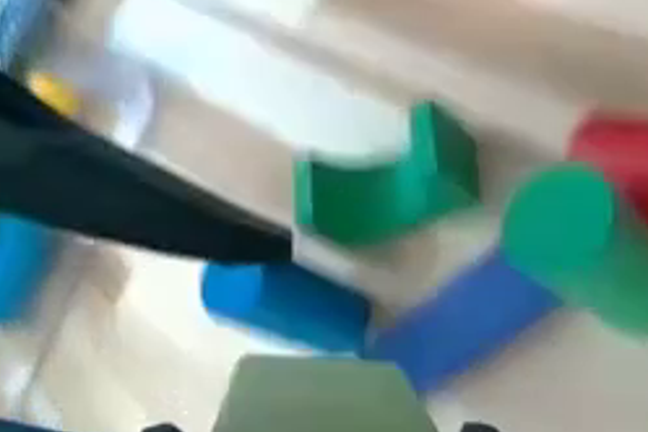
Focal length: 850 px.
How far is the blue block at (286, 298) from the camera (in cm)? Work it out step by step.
True size: about 2.4 cm
Edges: (275, 333), (297, 267)
Apparent size = sqrt((297 - 275)^2 + (333 - 267)^2) = 70 px
Distance = focal length * true size / apparent size = 850 * 2.4 / 70 = 29.1 cm
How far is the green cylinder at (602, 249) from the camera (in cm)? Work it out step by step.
True size: about 2.5 cm
Edges: (560, 293), (635, 217)
Apparent size = sqrt((635 - 560)^2 + (293 - 217)^2) = 107 px
Distance = focal length * true size / apparent size = 850 * 2.5 / 107 = 19.9 cm
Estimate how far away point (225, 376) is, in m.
0.357
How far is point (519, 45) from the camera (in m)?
0.298
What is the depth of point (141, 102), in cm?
45.7
